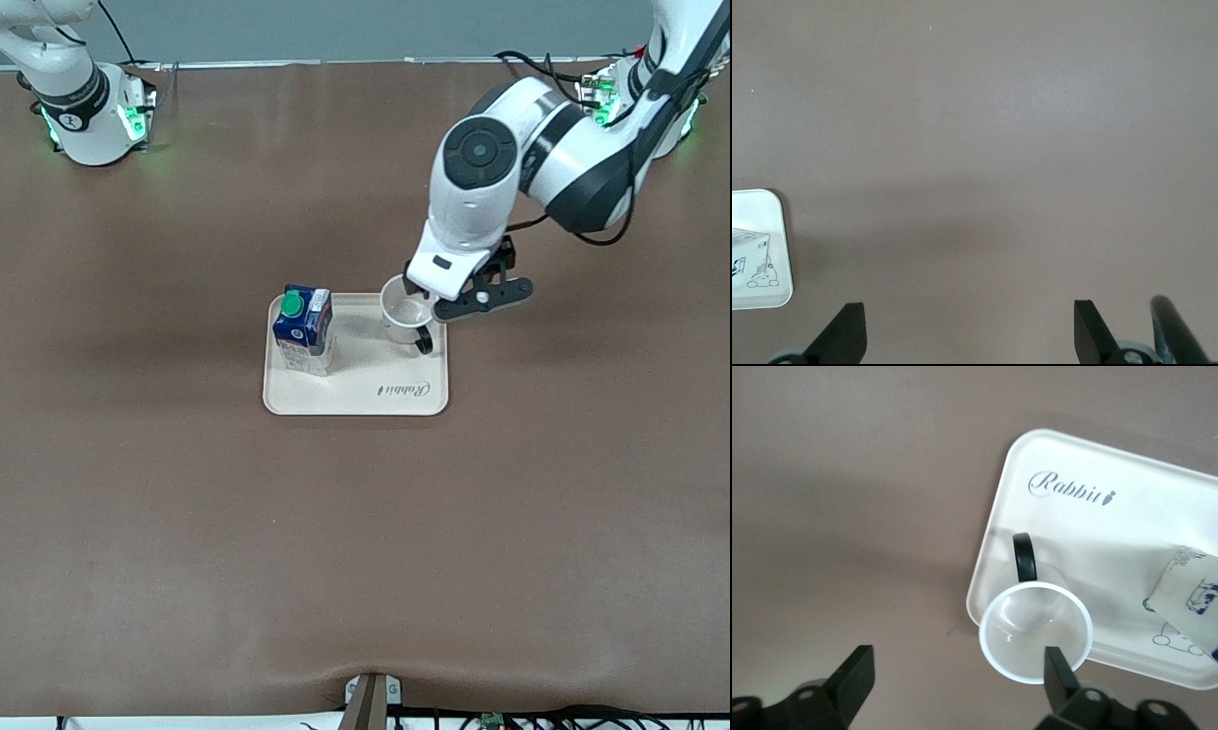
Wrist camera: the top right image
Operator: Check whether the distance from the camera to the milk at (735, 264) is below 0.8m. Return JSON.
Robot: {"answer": true}
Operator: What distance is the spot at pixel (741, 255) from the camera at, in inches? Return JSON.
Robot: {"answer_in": 23.3}
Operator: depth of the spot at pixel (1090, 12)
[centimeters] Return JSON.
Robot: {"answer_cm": 56.9}
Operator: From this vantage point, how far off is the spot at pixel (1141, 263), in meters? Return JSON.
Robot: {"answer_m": 0.621}
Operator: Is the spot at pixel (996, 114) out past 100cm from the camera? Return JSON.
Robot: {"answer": false}
